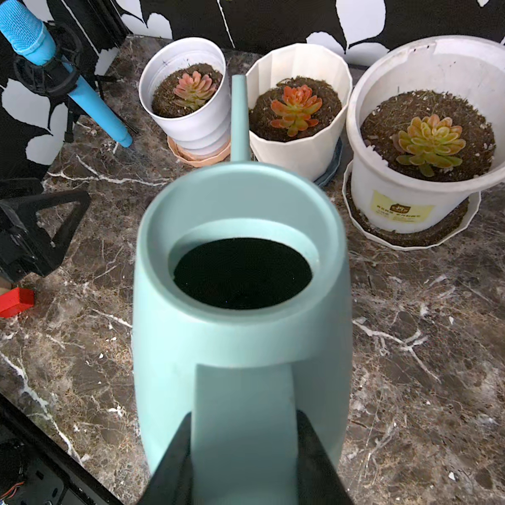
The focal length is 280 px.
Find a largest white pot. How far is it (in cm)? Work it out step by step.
Position in the image: (470, 67)
Endpoints: (391, 51), (479, 190)
Size in pixels = √((479 - 391)² + (190 - 51)²) = 165 px
True size ≈ 16.7 cm
Distance from the camera = focal length × true size / size in pixels = 280 × 16.7 / 165 = 28.3 cm
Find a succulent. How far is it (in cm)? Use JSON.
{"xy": [431, 141], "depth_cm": 29.3}
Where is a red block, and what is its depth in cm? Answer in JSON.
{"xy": [13, 302], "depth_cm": 47.5}
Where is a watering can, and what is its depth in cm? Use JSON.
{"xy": [201, 383], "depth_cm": 7.7}
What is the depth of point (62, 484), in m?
0.39
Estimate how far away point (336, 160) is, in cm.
41.7
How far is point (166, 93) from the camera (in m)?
0.43
